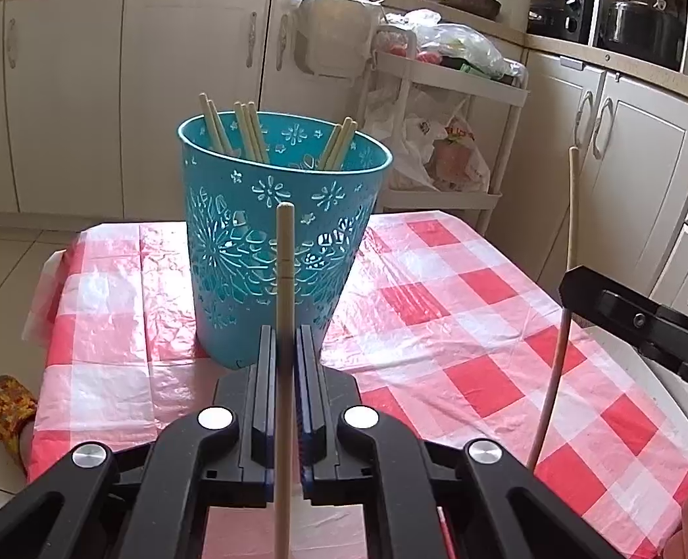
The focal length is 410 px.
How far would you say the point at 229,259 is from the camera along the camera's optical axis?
221 mm

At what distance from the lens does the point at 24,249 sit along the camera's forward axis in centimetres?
92.4

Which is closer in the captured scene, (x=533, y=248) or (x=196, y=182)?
(x=196, y=182)

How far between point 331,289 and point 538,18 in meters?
1.40

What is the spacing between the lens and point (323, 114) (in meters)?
0.99

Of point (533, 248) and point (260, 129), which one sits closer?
point (260, 129)

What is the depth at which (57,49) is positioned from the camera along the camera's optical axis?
0.72 meters

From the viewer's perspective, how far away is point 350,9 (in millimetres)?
725

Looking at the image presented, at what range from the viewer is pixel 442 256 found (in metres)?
0.48

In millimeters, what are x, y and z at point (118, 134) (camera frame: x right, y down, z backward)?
(-592, -379, -903)

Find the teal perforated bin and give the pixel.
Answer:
[278, 243]

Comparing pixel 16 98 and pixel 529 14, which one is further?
pixel 529 14

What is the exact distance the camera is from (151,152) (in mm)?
957

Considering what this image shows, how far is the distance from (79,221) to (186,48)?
616 millimetres

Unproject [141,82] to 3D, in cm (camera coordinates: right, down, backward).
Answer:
(-50.1, -49.4, -83.9)

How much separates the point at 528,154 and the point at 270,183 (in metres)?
1.06

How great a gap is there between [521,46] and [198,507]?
51.41 inches

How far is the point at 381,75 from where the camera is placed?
2.751ft
